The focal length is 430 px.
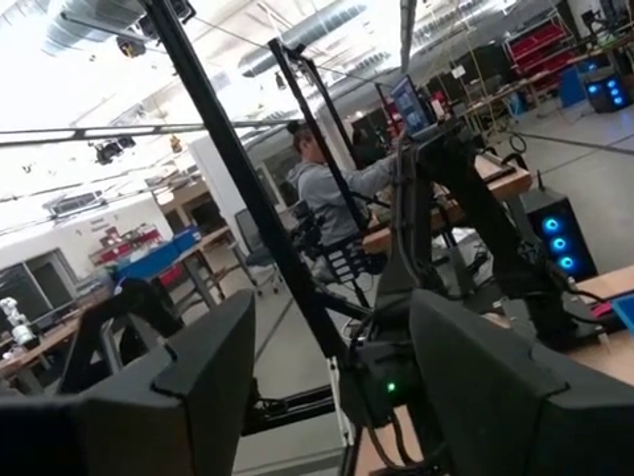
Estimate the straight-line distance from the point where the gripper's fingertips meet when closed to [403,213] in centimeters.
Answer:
43.6

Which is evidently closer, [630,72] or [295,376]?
[295,376]

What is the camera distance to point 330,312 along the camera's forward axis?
0.805 metres

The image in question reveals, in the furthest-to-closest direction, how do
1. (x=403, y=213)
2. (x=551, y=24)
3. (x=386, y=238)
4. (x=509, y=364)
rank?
(x=551, y=24), (x=386, y=238), (x=403, y=213), (x=509, y=364)

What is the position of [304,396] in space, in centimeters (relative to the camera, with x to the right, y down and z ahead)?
(-2.7, 33.2, 90.7)

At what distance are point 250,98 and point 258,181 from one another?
15.105 ft

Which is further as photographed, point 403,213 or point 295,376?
point 295,376

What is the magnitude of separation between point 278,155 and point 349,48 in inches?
58.08

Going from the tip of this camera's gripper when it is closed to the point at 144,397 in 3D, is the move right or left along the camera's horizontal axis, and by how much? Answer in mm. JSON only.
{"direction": "left", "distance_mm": 29}

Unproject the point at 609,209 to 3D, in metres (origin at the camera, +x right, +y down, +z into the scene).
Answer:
(2.082, -0.204, 3.136)

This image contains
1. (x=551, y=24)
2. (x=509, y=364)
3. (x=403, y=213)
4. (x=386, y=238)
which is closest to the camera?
(x=509, y=364)

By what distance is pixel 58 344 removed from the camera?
3183 millimetres

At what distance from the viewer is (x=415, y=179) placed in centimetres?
54.2

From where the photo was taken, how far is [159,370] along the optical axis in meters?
0.064

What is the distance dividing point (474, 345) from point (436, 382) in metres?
0.020

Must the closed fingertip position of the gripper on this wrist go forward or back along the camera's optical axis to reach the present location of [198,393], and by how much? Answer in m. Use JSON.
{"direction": "back", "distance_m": 0.047}

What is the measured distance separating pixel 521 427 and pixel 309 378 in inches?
115.44

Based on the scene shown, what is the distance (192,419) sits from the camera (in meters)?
0.060

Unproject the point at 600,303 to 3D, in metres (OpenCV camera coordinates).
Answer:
(0.462, 0.107, 0.719)

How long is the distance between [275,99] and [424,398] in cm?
506.8

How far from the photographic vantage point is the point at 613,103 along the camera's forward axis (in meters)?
5.100

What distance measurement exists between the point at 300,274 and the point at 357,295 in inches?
76.80

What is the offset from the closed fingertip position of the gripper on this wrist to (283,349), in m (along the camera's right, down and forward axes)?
(-0.283, 0.888, 3.385)

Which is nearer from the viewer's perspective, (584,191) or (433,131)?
(433,131)

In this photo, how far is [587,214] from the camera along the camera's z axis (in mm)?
3220

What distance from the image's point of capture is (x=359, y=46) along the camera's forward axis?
16.124 ft

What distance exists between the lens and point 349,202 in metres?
2.145
